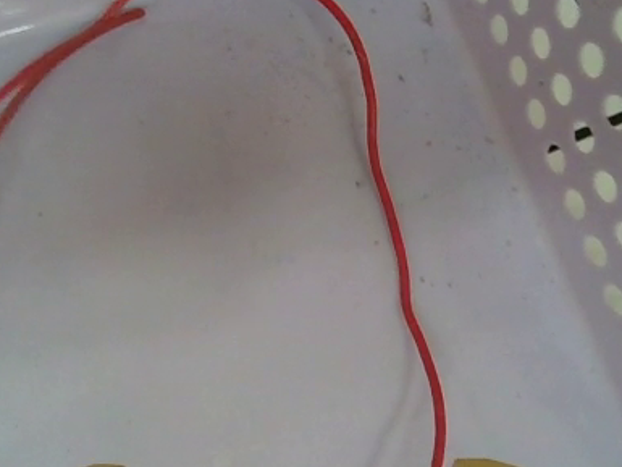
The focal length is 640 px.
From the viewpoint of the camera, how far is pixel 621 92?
0.162 metres

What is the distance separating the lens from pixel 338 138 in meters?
0.207

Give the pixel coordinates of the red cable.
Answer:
[382, 189]

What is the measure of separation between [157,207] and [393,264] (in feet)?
0.247

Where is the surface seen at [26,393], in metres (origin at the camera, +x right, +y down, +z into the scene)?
(-0.083, 0.047, 0.180)

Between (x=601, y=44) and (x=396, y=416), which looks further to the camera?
(x=396, y=416)

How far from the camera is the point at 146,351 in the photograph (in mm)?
186

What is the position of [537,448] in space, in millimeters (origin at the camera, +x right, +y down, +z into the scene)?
(66, 63, 189)

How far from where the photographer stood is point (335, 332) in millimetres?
192

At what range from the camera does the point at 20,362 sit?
182 mm

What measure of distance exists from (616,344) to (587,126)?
0.064 meters

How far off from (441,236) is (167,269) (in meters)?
0.086

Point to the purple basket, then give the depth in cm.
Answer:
(567, 109), 18.3 cm

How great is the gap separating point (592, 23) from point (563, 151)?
3.9cm

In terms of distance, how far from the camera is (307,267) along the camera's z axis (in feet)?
0.644

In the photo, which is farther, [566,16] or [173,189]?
[173,189]

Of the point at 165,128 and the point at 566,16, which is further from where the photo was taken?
the point at 165,128

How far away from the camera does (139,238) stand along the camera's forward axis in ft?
0.637

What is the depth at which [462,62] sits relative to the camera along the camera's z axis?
0.218 metres
